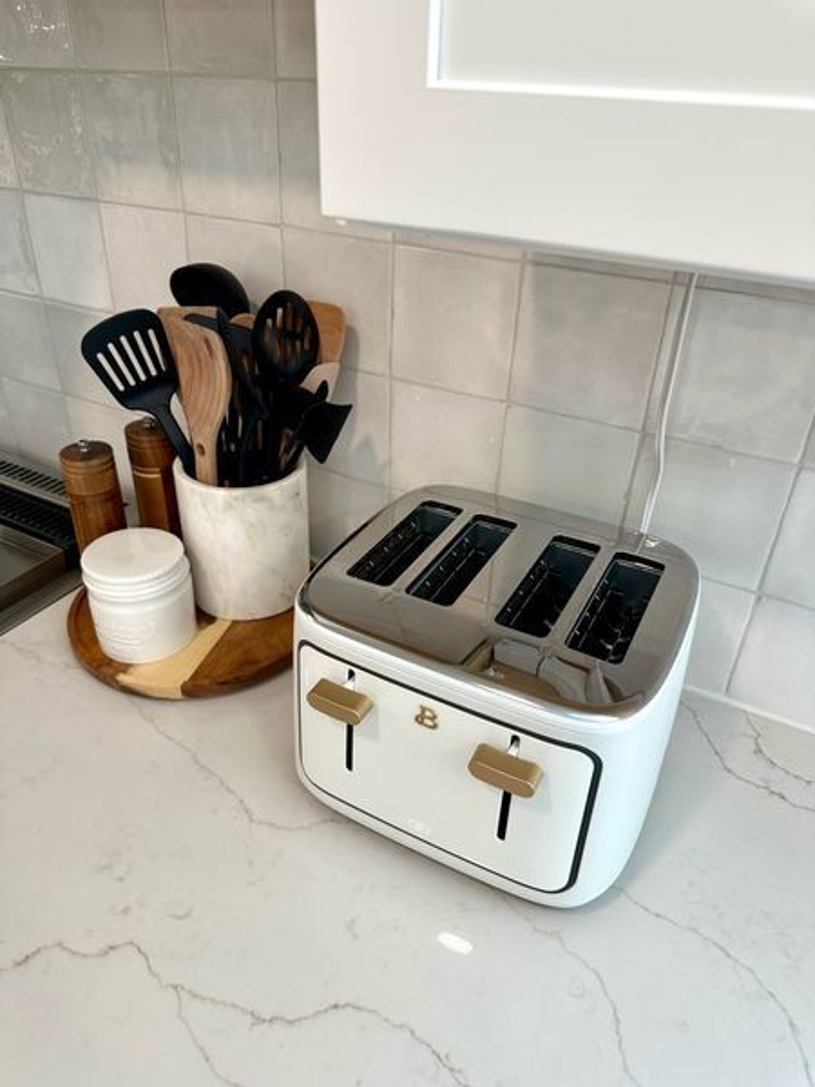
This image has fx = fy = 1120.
**What's the straight distance from the round wooden tray near <194, 662> over to the white electrical cord near <667, 401>? A rough figure will do.**
571 mm

**What's the physical length of the round wooden tray near <194, 662>? A rough figure will do.**
234 mm

**Width across the wooden spoon near <201, 388>, please. A rough figure will do.**
53 mm

